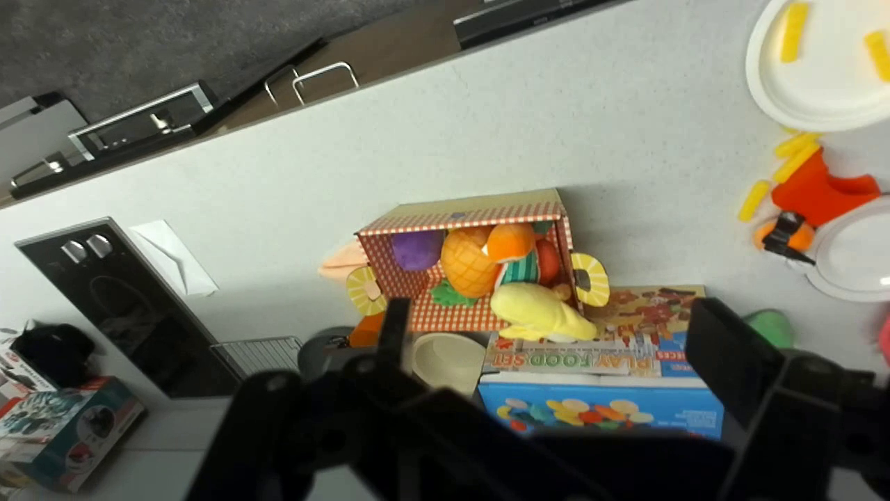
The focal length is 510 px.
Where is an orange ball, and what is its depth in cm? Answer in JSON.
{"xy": [511, 241], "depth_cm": 59.4}
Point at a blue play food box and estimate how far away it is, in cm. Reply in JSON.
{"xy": [605, 396], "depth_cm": 62.6}
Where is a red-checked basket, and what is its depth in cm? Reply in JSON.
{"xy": [459, 211], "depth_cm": 65.2}
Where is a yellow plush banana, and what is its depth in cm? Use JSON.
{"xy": [539, 312], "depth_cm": 60.4}
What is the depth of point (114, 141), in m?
1.23
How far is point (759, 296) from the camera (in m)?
0.69
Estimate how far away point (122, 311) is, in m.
1.10
